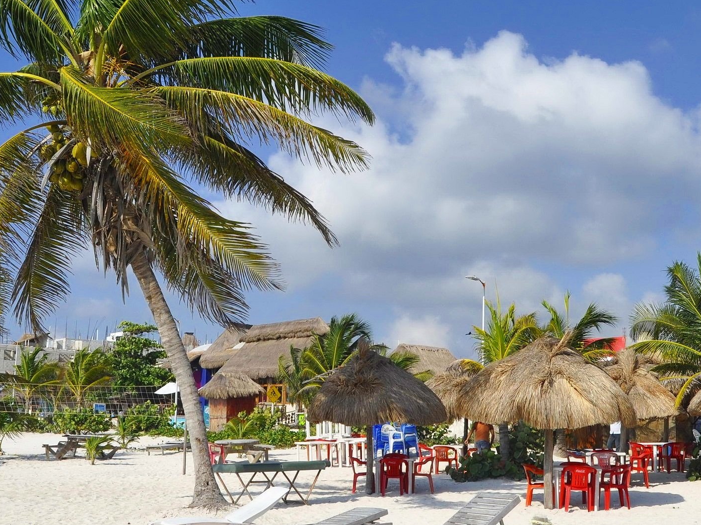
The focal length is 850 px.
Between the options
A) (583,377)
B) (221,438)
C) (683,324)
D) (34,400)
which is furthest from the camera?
(34,400)

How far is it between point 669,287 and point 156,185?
12842mm

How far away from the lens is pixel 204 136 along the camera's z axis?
10.5 meters

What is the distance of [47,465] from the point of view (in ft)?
62.8

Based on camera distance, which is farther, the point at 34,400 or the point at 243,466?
the point at 34,400

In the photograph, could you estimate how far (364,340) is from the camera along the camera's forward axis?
14.2m

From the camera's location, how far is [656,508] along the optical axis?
40.5ft

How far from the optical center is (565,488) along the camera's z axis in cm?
1189

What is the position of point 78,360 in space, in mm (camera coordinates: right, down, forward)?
(-10247, 3684, 31411)

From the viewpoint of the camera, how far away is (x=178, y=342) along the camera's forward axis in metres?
10.9

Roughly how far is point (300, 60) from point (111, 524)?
21.2 ft

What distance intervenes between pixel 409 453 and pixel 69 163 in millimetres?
7630

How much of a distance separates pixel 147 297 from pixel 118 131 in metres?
3.01

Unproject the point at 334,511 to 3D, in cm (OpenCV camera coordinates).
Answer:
(-24, 353, 1198)

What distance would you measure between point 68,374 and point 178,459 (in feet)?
39.7

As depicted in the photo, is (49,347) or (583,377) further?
(49,347)

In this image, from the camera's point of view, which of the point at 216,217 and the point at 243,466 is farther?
the point at 243,466

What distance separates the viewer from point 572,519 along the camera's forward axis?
11.3m

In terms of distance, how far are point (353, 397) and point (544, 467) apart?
9.62ft

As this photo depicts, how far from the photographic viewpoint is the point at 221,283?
11.8 m

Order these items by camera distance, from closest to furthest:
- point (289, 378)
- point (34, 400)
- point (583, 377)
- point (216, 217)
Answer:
point (216, 217) < point (583, 377) < point (289, 378) < point (34, 400)

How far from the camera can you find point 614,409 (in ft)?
37.9

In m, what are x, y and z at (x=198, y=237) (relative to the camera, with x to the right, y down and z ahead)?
(-1.74, -0.28, 9.61)
